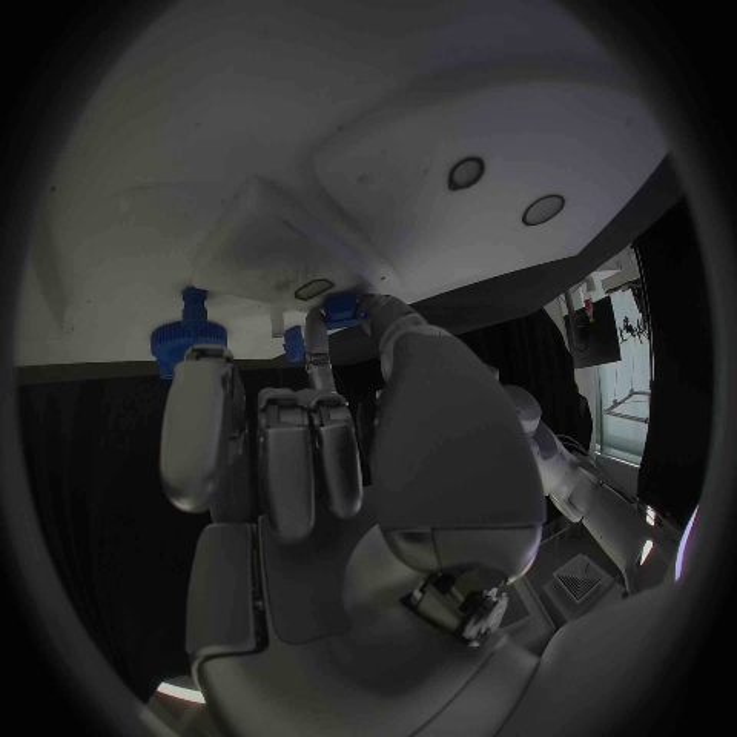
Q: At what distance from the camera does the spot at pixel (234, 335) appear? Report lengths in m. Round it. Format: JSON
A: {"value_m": 0.16}
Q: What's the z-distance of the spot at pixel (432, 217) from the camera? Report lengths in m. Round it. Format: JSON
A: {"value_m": 0.07}
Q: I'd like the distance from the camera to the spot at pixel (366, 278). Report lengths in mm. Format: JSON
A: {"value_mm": 121}
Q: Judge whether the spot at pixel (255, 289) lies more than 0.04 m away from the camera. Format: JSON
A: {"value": true}
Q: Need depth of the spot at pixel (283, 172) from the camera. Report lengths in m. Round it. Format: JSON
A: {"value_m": 0.05}
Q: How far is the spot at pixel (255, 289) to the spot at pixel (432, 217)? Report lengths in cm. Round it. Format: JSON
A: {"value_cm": 9}
